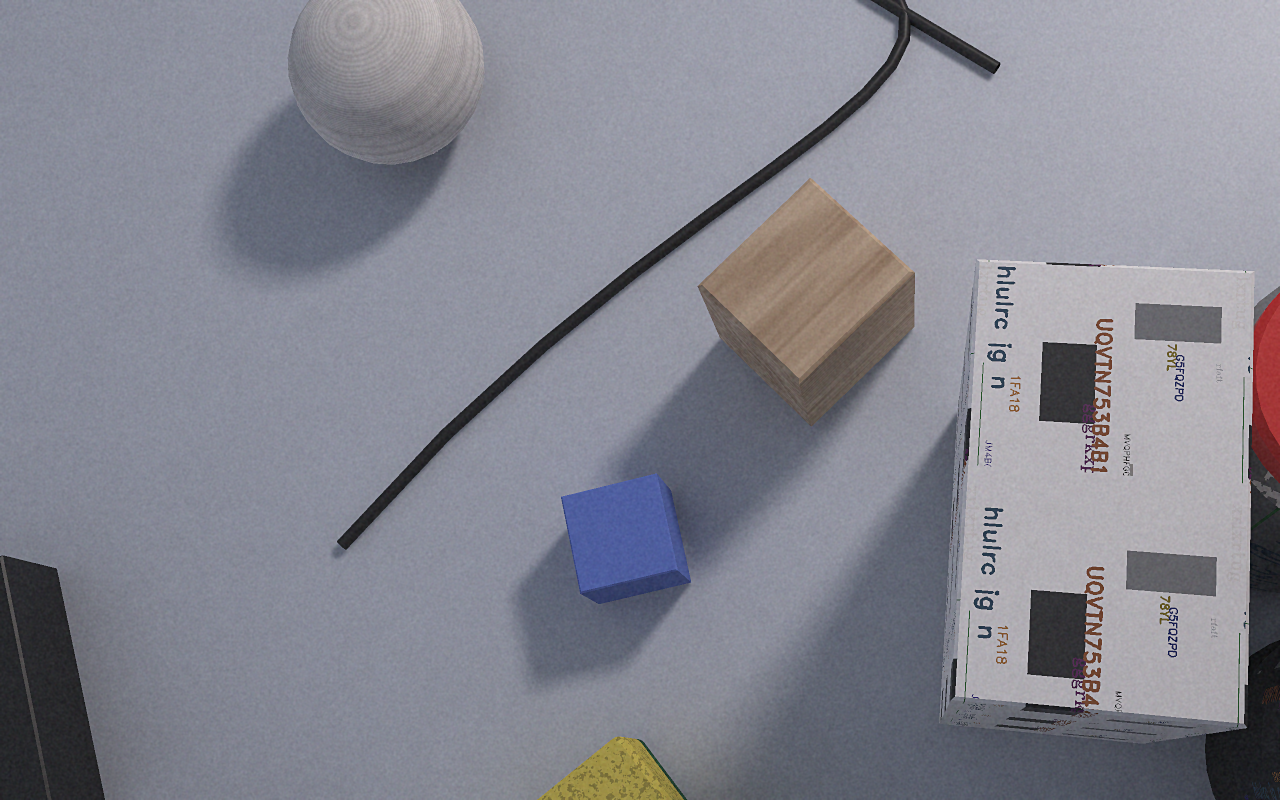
Prompt: Distance, the cube located at <625, 539> to the box located at <1102, 503>? (in cm)
Response: ~17.9 cm

Prompt: What's the depth of the ball located at <386, 75> in this frame? (in cm)
Response: ~50.3 cm

Prompt: distance camera pixel <1079, 498>
(in cm)
Response: ~34.2 cm

Prompt: Give me the depth of the block located at <811, 301>. (in cm)
Response: ~46.2 cm

Prompt: Pick the nearer of pixel <1267, 586> and the box located at <1102, 503>.
Response: the box located at <1102, 503>

Prompt: The cube located at <625, 539> — depth? (in cm)
Response: ~48.4 cm

Prompt: The block located at <811, 301> is how far from the ball located at <386, 75>? (in cm)
Response: ~15.8 cm

